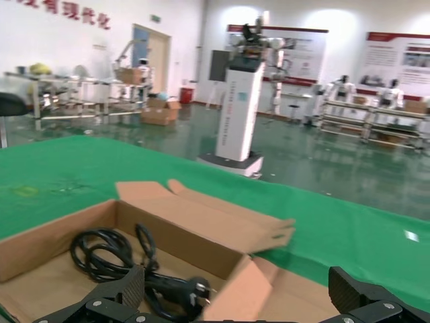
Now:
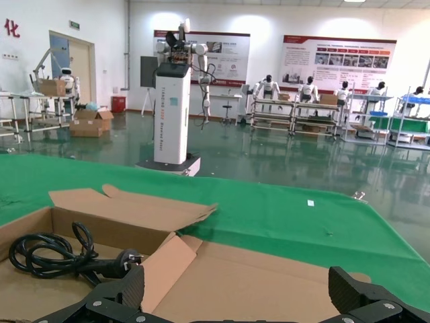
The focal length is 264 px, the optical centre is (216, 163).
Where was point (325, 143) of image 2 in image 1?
[403, 156]
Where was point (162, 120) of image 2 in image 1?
[228, 115]
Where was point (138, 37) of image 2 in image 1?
[212, 31]
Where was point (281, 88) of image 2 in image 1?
[357, 90]
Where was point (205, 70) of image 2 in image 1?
[278, 66]
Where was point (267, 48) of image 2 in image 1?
[347, 46]
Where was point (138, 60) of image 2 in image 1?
[209, 54]
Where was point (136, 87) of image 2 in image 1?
[205, 80]
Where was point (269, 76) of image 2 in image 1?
[344, 76]
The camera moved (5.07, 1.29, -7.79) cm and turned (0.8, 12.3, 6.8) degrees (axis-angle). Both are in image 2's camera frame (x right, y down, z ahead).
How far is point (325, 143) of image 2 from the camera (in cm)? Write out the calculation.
Match in image 1: (403, 156)
Lens distortion: small
Corrected for the turn = (403, 156) rotated by (-0.8, -12.3, -6.8) degrees = (327, 144)
Parallax in x = 327 - 325 = 2 px, too small to triangulate
Depth by eye ≈ 527.3 cm
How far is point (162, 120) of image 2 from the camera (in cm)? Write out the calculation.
Match in image 1: (228, 115)
Lens distortion: small
Corrected for the turn = (228, 115) rotated by (-0.8, -12.3, -6.8) degrees = (165, 120)
Parallax in x = 165 - 162 = 3 px, too small to triangulate
Depth by eye ≈ 254.2 cm
